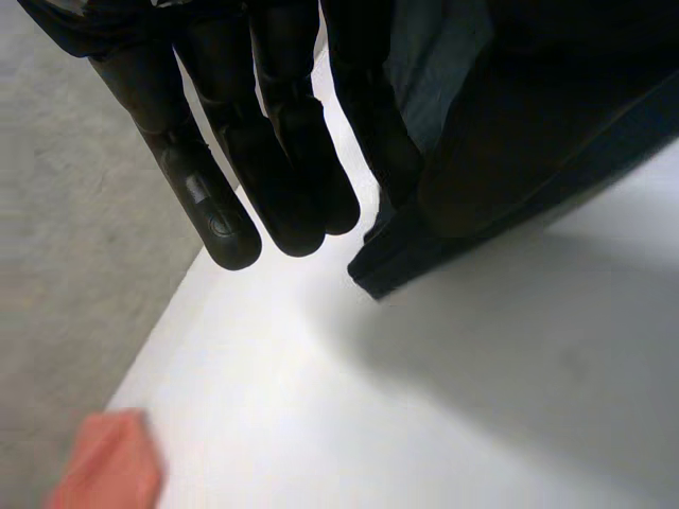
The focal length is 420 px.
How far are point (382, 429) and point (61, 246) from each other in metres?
0.490

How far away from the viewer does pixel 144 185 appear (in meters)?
0.527

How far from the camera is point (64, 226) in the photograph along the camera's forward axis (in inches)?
19.30

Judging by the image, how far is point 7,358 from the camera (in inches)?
18.83

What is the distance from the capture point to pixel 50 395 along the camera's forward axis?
502mm

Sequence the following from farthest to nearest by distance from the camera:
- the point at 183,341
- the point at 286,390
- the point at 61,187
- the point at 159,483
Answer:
the point at 61,187 → the point at 183,341 → the point at 159,483 → the point at 286,390

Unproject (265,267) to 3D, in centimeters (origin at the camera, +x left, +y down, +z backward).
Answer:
(5.9, 0.8, -32.8)

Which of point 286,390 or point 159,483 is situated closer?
point 286,390

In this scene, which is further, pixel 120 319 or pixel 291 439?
pixel 120 319

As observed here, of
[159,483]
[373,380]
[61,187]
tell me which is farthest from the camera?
[61,187]

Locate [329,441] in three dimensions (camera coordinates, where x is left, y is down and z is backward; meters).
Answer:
(0.005, 0.076, -0.172)

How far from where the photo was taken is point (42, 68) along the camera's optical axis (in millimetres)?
464

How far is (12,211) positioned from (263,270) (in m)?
0.344

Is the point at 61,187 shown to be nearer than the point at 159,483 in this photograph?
No

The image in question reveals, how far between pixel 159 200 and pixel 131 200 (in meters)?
0.034

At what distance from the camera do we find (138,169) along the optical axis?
0.522 metres

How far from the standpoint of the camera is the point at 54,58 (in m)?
0.468

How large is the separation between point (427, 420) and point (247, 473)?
11.1 centimetres

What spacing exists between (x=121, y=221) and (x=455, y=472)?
1.686 ft

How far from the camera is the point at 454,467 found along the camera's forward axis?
0.125 metres

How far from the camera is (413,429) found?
5.66 inches

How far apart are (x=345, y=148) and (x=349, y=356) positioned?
0.188 metres

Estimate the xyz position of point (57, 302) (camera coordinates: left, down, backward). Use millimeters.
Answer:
(339, 54, -496)
